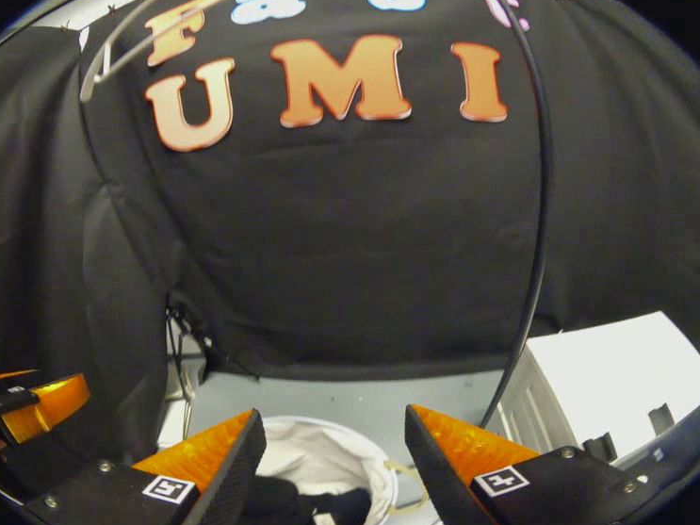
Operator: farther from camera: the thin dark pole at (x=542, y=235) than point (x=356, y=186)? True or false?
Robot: False
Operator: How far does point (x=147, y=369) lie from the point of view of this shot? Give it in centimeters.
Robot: Depth: 92.6 centimeters.
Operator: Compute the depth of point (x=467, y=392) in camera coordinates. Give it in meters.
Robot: That's 0.981 meters.
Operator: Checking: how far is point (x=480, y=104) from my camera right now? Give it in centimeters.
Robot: 77.7 centimeters, roughly.
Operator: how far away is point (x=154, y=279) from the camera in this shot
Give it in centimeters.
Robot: 98.1 centimeters or so.
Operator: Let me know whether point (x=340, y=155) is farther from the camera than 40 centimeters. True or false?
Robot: True
